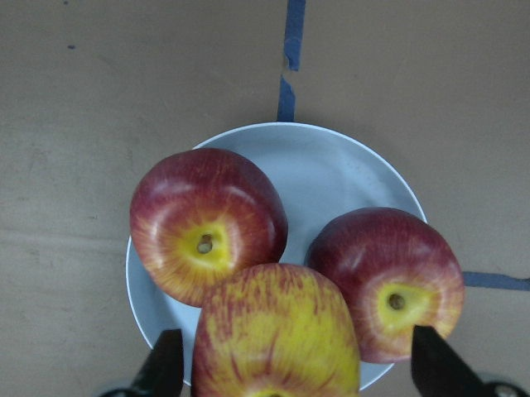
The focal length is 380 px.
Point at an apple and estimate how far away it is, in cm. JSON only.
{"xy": [209, 219], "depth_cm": 16.9}
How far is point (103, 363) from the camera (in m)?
0.262
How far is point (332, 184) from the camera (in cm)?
22.9
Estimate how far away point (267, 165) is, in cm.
22.6
